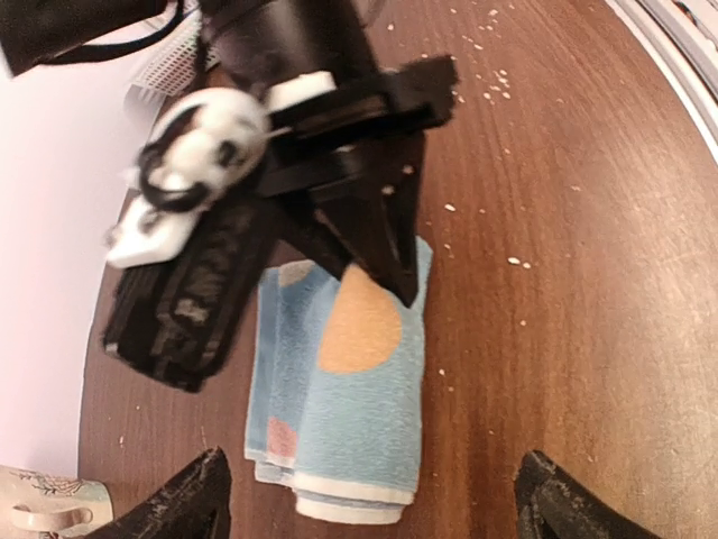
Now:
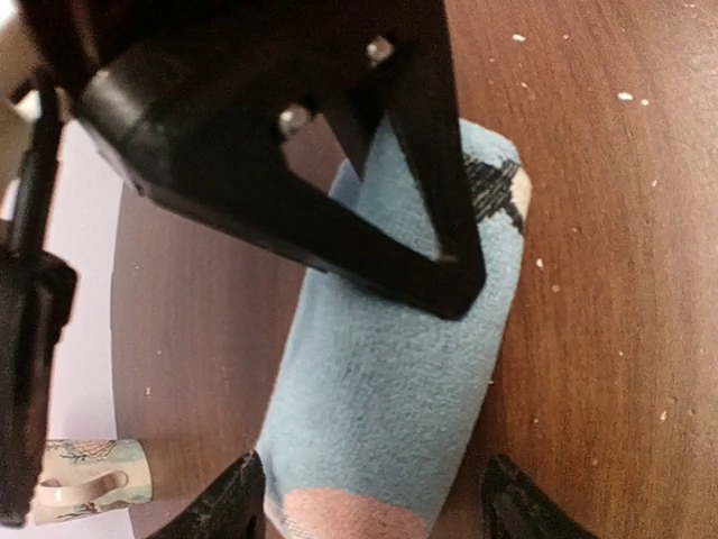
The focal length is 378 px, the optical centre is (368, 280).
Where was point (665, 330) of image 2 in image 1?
[522, 418]
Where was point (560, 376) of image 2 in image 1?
[451, 445]
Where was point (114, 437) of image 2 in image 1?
[79, 479]
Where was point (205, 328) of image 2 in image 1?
[188, 393]
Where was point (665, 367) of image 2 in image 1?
[521, 442]
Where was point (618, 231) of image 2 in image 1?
[495, 354]
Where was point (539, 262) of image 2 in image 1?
[441, 371]
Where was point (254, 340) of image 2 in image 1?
[232, 408]
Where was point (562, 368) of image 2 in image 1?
[452, 440]
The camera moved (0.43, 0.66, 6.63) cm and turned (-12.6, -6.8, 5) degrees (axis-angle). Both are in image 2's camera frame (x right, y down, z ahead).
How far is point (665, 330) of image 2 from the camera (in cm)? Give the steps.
Match in image 1: (522, 418)
Lens distortion: too large to triangulate
Depth by eye: about 8.6 cm
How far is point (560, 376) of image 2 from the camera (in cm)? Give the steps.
Match in image 1: (451, 445)
Lens distortion: too large to triangulate
Depth by eye: about 10.5 cm
